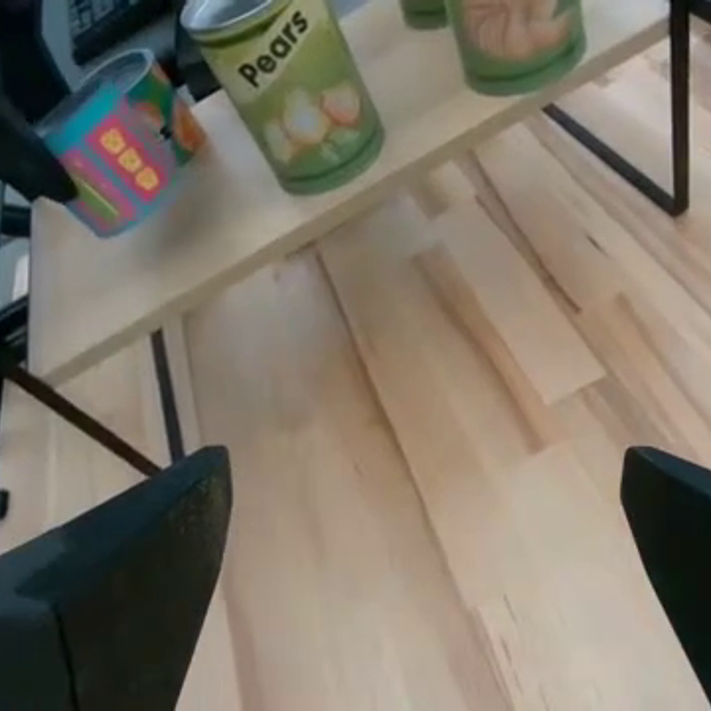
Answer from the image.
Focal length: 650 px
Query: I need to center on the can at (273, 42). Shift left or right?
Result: left
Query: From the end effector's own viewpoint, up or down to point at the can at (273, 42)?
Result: up
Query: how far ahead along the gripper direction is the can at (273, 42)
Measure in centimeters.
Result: 22.4
